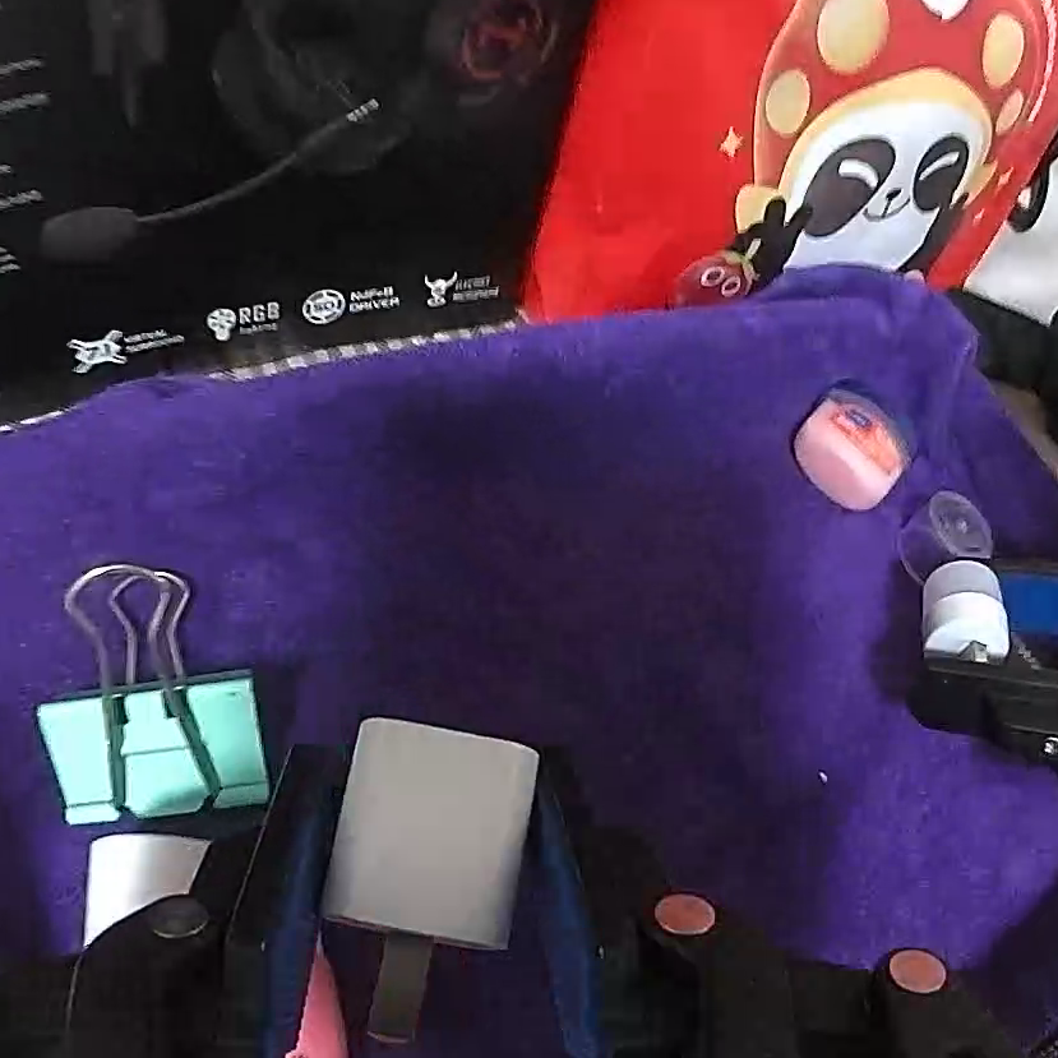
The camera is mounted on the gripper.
Query: Suppose the fingers open to 1 centimetre. Is the white charger block at 435,813 narrow enough to slip between them? (yes/no)
Result: no
Query: Horizontally in the photo, is the path from the black headset box at 102,36 to the purple towel at 569,537 to the right or to the left?
Result: right
Query: The black headset box at 102,36 is the target. Which way does the white charger block at 435,813 have to move in the image to reach it, right or left?
Result: left
Query: Does the purple towel at 569,537 have to move farther from or closer to the camera to get to the white charger block at 435,813?
Result: closer
